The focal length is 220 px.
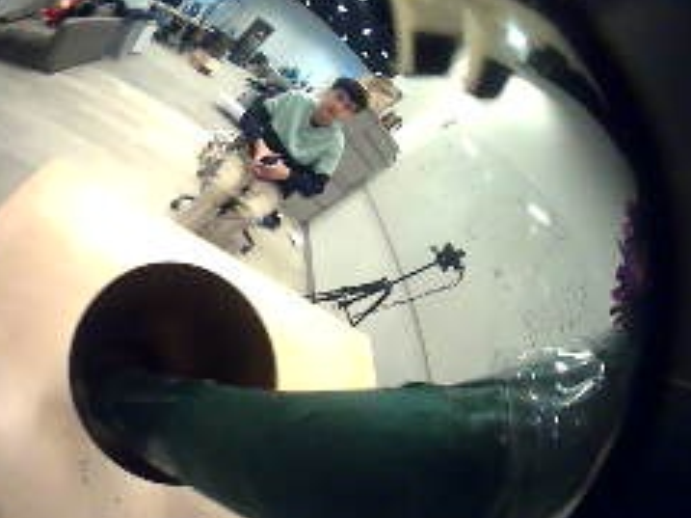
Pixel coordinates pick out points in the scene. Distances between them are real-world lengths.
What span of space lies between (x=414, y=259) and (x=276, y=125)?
1.252m

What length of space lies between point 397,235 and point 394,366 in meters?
0.979

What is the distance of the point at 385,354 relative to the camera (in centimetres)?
141.2

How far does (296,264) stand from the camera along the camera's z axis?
83.39 inches

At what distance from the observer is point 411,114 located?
7.708 feet

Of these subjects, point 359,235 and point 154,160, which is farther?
point 359,235

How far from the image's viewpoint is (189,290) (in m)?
0.100

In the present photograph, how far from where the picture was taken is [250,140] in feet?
3.212

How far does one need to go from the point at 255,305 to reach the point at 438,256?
89.5 centimetres

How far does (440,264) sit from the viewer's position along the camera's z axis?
1.065m

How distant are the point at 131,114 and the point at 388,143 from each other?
2.401 meters

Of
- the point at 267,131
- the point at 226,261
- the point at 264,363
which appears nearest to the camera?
the point at 264,363

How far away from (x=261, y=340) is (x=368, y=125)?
2.245m

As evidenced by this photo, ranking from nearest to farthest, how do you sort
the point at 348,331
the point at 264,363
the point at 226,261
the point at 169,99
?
the point at 264,363 < the point at 226,261 < the point at 348,331 < the point at 169,99

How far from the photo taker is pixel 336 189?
2380 mm

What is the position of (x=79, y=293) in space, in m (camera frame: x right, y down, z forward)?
(-0.352, 0.042, 0.139)

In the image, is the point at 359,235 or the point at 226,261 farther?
the point at 359,235

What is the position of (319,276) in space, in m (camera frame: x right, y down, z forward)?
(-0.234, 0.161, 2.046)

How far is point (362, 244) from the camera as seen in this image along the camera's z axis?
1.987m

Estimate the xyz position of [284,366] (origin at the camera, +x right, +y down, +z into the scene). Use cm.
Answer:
(-13.0, 25.9, 47.3)

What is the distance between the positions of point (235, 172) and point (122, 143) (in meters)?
1.062

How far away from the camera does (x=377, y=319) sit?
157.6 cm

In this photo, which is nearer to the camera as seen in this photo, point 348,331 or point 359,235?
point 348,331
